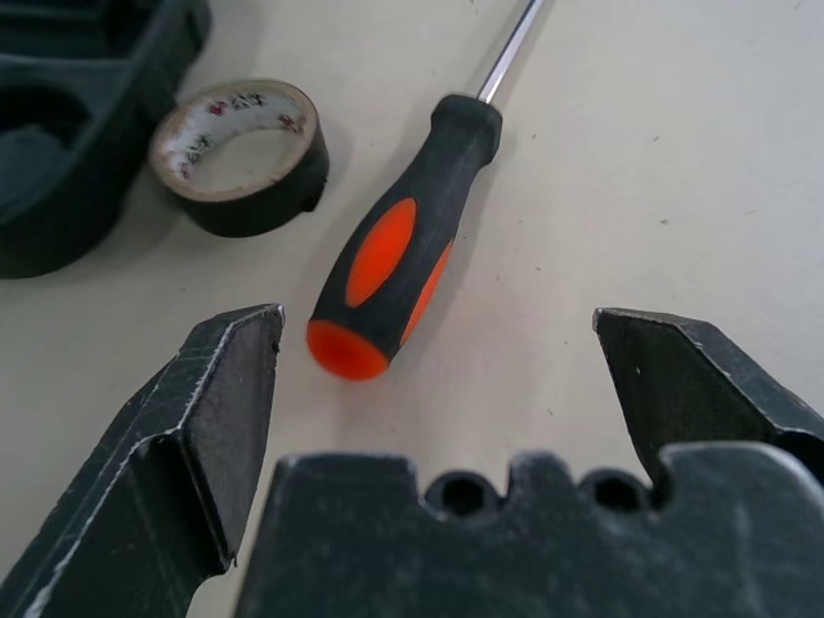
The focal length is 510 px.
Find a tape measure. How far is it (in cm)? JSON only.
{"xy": [229, 110], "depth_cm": 17.1}
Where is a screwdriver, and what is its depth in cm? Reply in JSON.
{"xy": [384, 276], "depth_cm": 12.9}
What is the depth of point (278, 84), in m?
0.166
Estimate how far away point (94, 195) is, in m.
0.149
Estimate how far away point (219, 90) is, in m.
0.168
